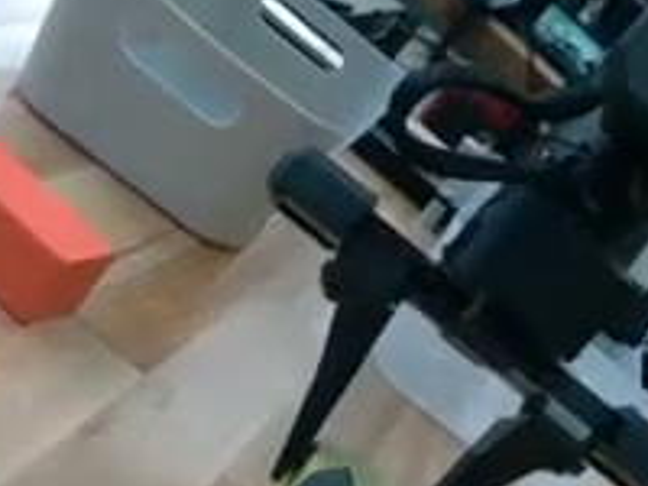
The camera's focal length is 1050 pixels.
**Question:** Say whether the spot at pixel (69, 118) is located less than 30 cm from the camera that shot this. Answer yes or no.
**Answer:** No.

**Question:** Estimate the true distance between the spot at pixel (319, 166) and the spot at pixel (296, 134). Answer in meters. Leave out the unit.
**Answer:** 0.113

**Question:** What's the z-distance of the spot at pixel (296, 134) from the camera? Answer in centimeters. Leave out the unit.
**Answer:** 48.6

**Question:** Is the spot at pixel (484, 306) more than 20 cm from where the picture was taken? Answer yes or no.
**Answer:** Yes.

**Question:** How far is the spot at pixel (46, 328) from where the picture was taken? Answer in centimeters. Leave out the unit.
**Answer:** 39.8

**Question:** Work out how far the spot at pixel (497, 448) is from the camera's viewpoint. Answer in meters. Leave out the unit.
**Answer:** 0.375

